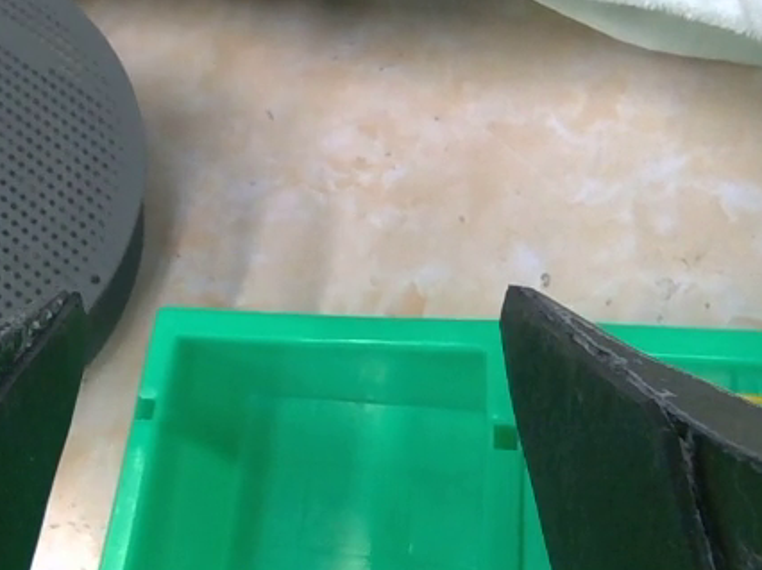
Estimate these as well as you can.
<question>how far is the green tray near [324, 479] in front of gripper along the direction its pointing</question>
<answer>Around 2.9 cm to go.</answer>
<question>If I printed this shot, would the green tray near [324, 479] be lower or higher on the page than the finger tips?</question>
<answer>In the shot, the green tray near [324, 479] appears lower than the finger tips.</answer>
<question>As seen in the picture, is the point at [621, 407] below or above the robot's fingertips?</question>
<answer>The point at [621, 407] appears below the robot's fingertips in the picture.</answer>
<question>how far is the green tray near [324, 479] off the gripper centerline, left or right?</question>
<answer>I'd say 0.8 cm to the right.</answer>
